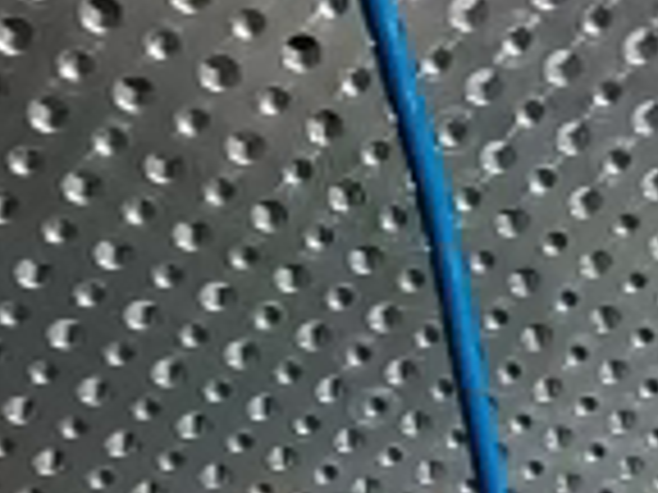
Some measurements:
pixel [527, 362] camera depth (inches): 15.4
pixel [555, 349] range from camera (inches): 15.3
direct distance pixel [555, 66]–pixel [308, 107] (inches): 2.4
camera range to pixel [477, 267] (inches): 14.6
estimated depth of pixel [536, 15] (inches): 13.1
lens-to-pixel [308, 107] distance (inches): 13.4
pixel [527, 362] ↔ pixel [536, 15] distance (inches): 4.2
